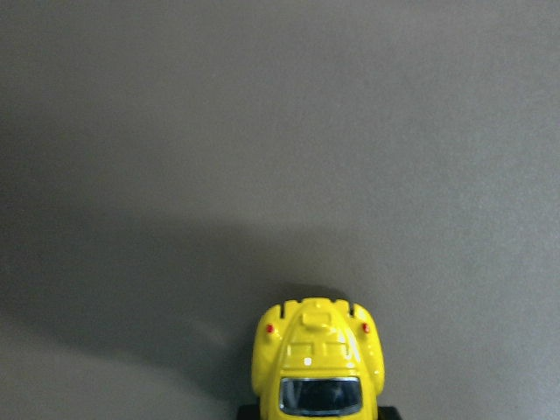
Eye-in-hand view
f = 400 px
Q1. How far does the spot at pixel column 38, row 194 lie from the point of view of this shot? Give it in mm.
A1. 146 millimetres

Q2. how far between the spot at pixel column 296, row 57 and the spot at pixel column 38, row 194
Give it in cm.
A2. 10.4 centimetres

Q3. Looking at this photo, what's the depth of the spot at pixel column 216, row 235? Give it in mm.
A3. 149 millimetres

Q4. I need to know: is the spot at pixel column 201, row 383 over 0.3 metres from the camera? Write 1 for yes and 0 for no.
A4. 0

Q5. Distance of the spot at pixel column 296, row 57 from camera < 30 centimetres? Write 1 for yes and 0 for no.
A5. 1

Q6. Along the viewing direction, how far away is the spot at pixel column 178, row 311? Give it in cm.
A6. 15.8 centimetres

